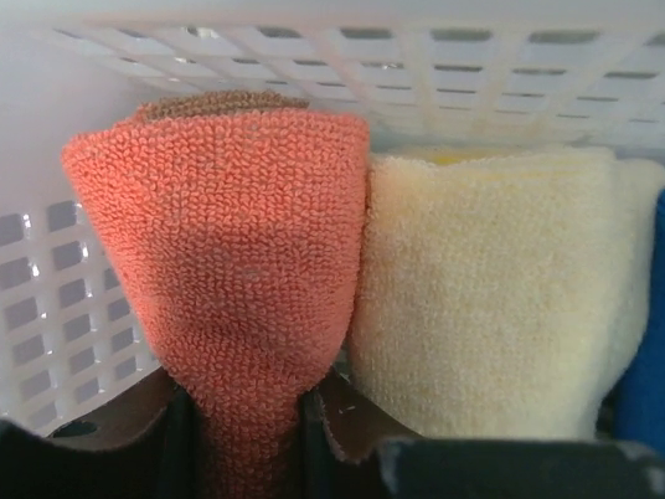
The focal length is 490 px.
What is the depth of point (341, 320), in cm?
9.9
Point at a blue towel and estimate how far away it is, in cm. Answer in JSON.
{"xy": [645, 416], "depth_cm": 10.3}
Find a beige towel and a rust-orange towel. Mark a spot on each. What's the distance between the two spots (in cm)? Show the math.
Beige towel: at (499, 320), depth ~ 9.1 cm
Rust-orange towel: at (226, 217), depth ~ 8.3 cm
Difference across the image ~ 5.4 cm
Depth difference = 9.1 - 8.3 = 0.8 cm
Distance = sqrt(difference across the image**2 + depth difference**2) = sqrt(5.4**2 + 0.8**2) = 5.5 cm
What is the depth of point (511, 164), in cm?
8.6
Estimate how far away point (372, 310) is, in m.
0.10
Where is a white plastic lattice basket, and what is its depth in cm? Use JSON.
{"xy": [9, 318], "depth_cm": 11.3}
